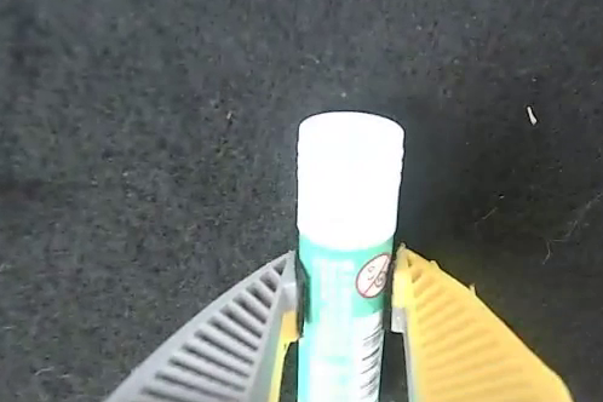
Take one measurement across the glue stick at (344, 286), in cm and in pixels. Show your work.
Real size ≈ 1.9 cm
Opposite edges: (298, 286), (385, 286)
Apparent size = 385 - 298 = 87 px
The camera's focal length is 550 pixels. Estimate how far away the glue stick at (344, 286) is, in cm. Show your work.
Depth = focal length * real size / apparent size = 550 * 1.9 / 87 = 12.0 cm
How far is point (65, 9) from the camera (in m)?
0.112
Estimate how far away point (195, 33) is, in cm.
11.4
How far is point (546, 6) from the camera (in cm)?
11.2
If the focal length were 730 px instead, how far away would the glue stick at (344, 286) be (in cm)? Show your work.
Depth = focal length * real size / apparent size = 730 * 1.9 / 87 = 15.9 cm
